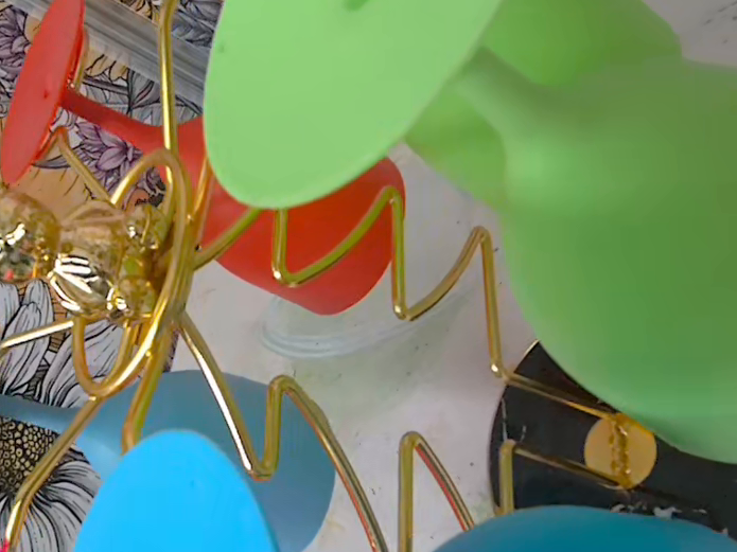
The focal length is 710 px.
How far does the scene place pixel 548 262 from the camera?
0.173m

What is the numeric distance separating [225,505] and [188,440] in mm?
16

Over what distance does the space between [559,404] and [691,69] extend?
257 mm

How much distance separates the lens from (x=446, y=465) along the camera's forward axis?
1.526 ft

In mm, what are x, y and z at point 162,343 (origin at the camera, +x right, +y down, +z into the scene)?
(-53, 17, 174)

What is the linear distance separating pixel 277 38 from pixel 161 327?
0.076 m

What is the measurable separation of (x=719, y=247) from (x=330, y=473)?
20.7 centimetres

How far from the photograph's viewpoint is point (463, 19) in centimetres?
9.7

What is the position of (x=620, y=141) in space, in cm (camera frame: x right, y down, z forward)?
(4.9, -2.4, 15.7)

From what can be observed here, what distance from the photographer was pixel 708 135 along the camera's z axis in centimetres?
16.0

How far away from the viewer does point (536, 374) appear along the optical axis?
41.5 centimetres

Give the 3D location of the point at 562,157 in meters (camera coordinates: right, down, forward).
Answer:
(0.038, -0.021, 0.156)

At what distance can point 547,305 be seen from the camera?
7.13 inches

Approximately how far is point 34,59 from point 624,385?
0.794 ft

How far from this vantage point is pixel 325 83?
0.117m

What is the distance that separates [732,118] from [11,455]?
2.415 feet

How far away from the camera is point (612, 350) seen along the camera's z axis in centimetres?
18.2

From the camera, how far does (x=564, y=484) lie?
38.3 centimetres
